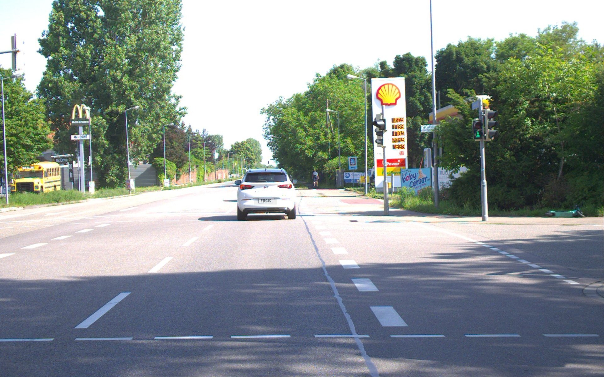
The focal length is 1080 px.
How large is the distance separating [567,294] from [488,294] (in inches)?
38.5

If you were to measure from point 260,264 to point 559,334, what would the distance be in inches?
319

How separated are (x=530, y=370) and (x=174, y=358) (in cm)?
291

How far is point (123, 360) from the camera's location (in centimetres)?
882

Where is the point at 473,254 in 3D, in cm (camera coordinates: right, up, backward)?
(304, -121, -1888)

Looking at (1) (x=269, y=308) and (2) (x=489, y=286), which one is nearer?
(1) (x=269, y=308)

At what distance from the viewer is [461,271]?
1606cm

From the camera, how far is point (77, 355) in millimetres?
9197

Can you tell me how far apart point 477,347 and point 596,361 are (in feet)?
3.45

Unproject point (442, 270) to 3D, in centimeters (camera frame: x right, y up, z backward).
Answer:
(214, -129, -1620)

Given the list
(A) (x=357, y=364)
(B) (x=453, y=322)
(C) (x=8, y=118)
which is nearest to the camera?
(A) (x=357, y=364)

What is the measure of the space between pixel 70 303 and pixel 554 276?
22.5ft

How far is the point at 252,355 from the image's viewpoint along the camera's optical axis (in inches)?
355

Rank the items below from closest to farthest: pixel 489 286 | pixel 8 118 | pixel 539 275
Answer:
pixel 489 286 → pixel 539 275 → pixel 8 118

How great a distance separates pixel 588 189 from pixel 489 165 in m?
4.89

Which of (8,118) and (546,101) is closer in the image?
(546,101)

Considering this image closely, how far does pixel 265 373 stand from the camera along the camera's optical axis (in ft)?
26.9

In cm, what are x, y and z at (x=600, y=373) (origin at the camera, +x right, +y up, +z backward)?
(233, -145, -836)

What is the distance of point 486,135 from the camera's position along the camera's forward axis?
1192 inches

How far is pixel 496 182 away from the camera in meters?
36.8

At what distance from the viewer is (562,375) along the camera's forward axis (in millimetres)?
8171

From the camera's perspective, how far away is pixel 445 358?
8904 mm

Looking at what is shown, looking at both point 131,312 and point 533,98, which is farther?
point 533,98
